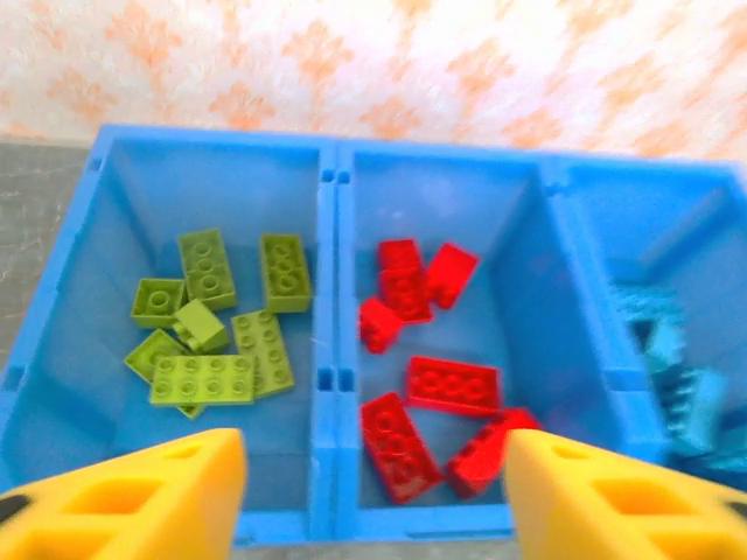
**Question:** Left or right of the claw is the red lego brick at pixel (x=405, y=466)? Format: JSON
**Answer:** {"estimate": "right"}

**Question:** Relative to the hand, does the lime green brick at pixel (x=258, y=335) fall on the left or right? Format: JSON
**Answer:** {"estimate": "left"}

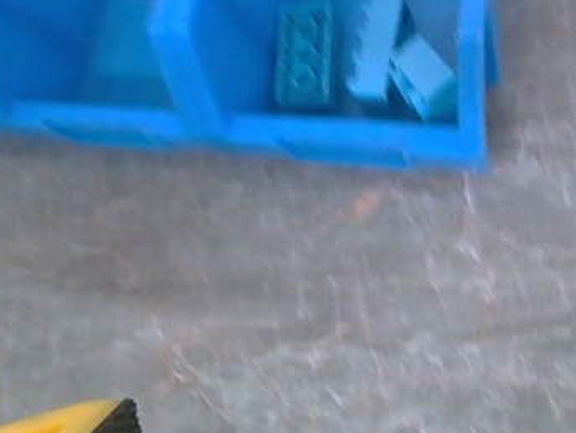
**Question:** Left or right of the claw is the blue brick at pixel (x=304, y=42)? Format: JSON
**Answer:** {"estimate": "left"}

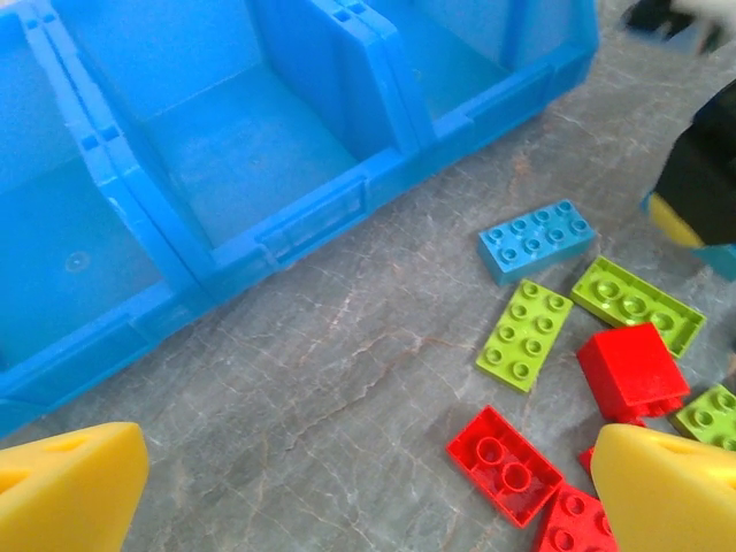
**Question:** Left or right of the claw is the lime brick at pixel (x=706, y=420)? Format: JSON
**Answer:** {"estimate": "right"}

